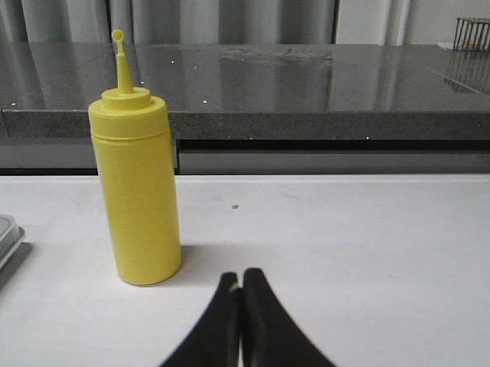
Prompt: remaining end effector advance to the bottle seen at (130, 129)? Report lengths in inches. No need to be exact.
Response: 8

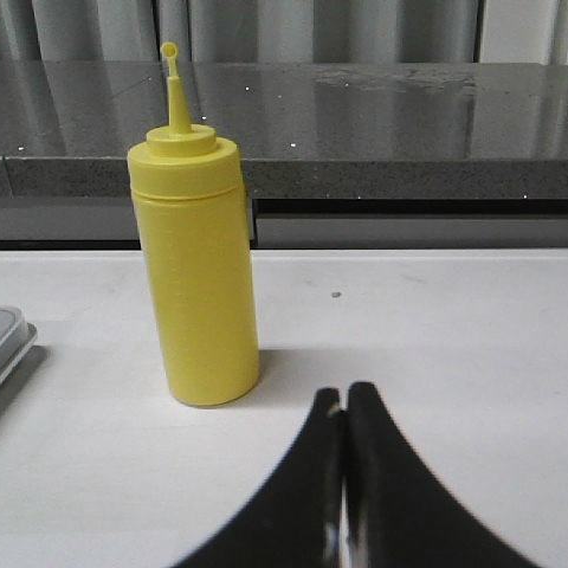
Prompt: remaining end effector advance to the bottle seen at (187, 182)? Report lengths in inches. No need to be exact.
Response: 8

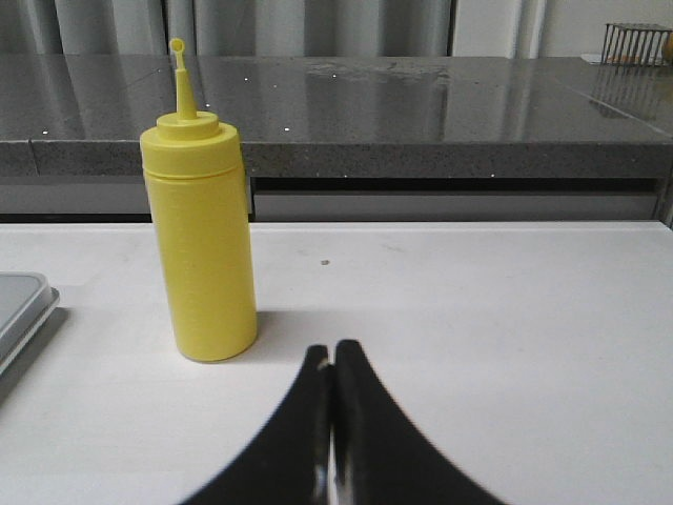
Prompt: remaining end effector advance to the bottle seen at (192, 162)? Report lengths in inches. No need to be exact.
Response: 8

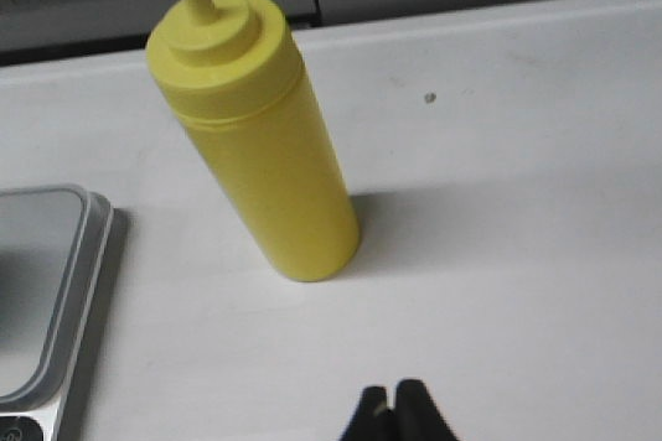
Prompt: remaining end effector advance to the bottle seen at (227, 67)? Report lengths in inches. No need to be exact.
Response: 6

